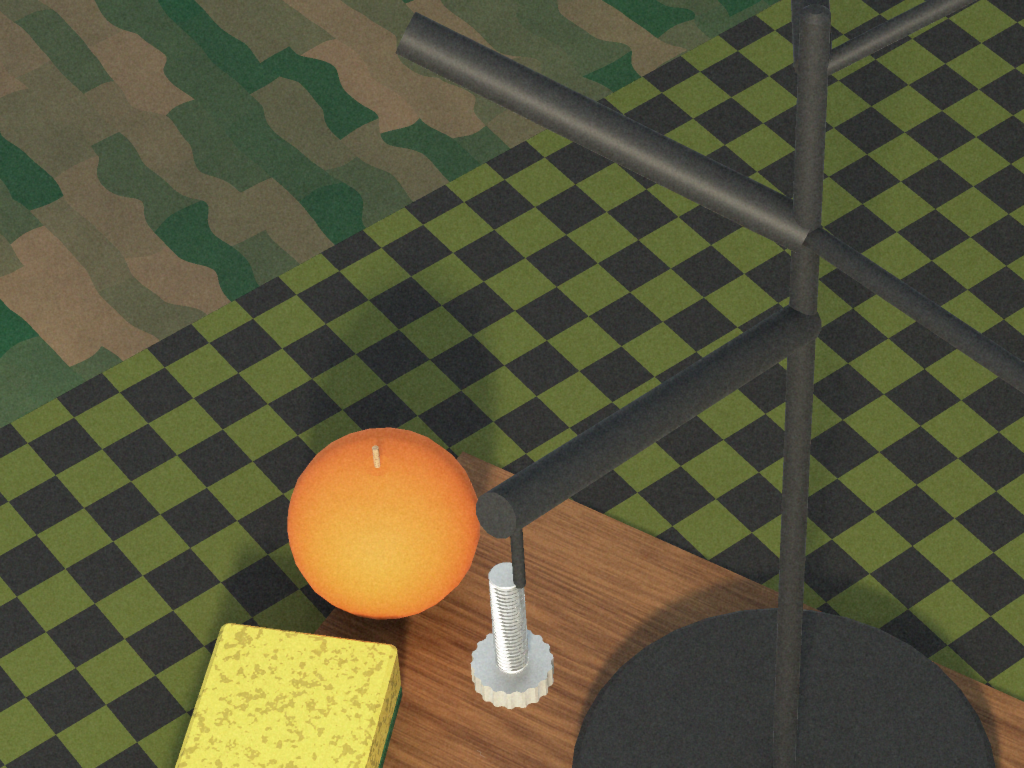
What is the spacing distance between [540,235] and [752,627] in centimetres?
24.5

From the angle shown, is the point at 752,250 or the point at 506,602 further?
the point at 752,250

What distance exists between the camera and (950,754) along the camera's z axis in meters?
1.10

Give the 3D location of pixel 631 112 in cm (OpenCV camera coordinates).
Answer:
(5.5, -12.4, 136.5)

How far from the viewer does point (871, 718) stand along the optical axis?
111.5 centimetres

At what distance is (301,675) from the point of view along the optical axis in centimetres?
111.9

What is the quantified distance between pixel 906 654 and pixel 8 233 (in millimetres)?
1293

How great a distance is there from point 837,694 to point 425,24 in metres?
0.36

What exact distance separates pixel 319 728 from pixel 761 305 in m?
0.30

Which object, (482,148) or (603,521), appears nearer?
(603,521)

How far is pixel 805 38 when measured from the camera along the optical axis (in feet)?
2.73

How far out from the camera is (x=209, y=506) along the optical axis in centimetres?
121.8

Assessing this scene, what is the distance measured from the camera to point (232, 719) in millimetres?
1107

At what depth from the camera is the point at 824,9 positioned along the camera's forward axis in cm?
82.8

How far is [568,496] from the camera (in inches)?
32.32

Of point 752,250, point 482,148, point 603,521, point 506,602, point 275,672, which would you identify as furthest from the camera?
point 482,148

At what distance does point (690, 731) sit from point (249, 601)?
0.621 ft

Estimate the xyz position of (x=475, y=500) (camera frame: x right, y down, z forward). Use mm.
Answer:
(-14, 45, 1156)

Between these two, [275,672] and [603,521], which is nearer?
[275,672]

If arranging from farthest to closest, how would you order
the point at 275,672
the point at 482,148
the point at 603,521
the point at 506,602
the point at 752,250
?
1. the point at 482,148
2. the point at 752,250
3. the point at 603,521
4. the point at 275,672
5. the point at 506,602

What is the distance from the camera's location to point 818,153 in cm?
86.4

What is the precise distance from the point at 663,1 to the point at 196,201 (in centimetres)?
42.6

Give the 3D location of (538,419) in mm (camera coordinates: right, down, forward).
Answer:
(11, 15, 1242)
